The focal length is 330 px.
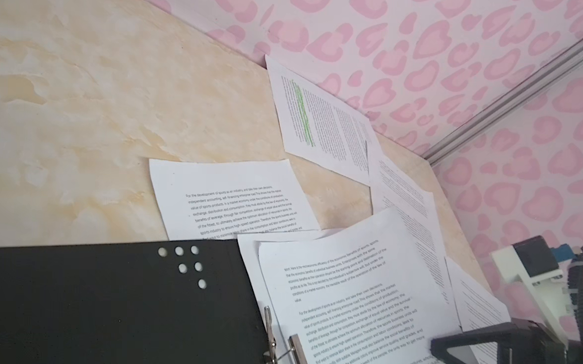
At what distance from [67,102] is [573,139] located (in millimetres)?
900

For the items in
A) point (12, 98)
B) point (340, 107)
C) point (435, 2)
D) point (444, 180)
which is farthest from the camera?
point (444, 180)

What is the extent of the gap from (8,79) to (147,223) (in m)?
0.156

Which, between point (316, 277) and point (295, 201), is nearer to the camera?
point (316, 277)

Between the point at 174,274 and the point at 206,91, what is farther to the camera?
the point at 206,91

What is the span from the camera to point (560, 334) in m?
0.301

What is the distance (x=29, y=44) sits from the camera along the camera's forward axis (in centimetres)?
29.4

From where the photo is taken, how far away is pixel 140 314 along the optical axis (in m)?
0.232

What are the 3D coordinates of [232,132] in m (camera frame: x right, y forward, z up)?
(-0.076, 0.420, 0.057)

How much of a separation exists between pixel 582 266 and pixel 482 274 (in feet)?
1.532

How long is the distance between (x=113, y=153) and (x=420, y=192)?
62.6cm

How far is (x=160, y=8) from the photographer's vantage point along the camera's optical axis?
0.459 metres

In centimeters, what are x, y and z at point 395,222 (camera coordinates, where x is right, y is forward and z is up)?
(16.0, 52.5, -6.1)

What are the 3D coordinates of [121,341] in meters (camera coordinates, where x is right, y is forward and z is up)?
(-0.116, 0.215, -0.102)

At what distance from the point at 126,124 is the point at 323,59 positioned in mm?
413

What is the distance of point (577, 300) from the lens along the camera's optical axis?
0.989 ft

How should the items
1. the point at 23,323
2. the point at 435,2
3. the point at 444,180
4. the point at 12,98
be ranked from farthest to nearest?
the point at 444,180
the point at 435,2
the point at 12,98
the point at 23,323

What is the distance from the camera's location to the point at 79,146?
0.896 ft

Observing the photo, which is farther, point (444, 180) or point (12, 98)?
point (444, 180)

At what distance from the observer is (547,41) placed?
72.3cm

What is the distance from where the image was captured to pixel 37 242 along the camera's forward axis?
21.5 centimetres

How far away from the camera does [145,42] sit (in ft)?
1.317

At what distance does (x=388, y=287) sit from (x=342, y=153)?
9.28 inches
